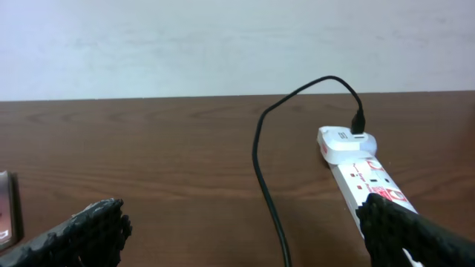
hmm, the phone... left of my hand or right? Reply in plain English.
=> Confirmed: left.
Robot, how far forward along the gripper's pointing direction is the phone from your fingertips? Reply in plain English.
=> About 15.9 cm.
